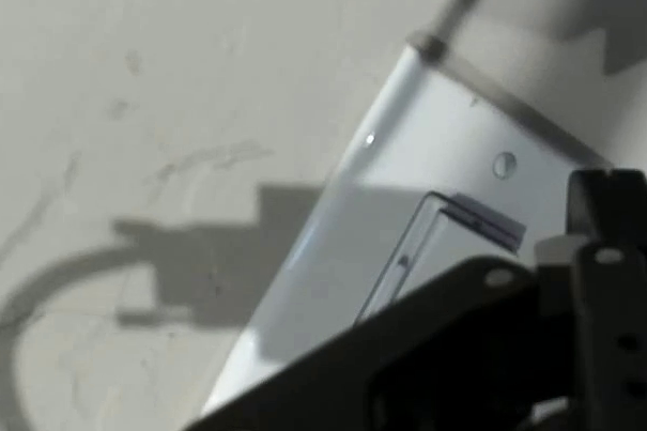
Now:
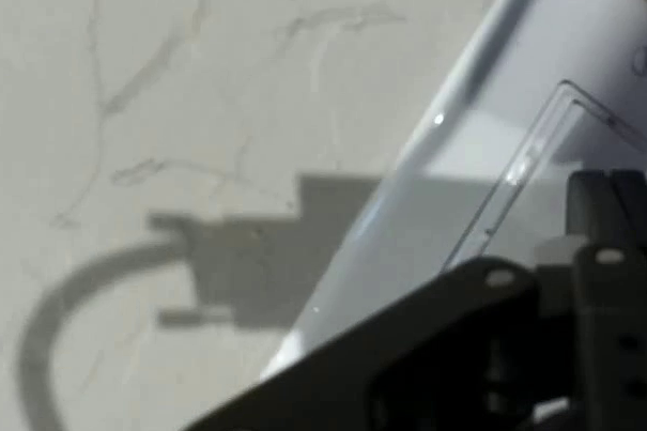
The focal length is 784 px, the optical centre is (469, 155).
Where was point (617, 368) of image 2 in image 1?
on the gripper
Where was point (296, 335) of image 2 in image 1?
out of view
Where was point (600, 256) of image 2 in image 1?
on the gripper
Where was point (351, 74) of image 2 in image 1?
[224, 209]
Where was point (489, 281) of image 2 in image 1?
on the gripper
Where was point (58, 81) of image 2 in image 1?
out of view
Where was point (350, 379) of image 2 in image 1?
on the gripper
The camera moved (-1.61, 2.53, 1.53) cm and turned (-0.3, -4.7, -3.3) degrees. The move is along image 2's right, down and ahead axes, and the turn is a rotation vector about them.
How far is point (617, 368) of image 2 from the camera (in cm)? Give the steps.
Match in image 1: it moves with the camera, so can't triangulate
Estimated depth ≈ 9.3 cm
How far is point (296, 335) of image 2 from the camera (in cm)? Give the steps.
Match in image 1: out of view, so can't triangulate
Estimated depth ≈ 17.2 cm
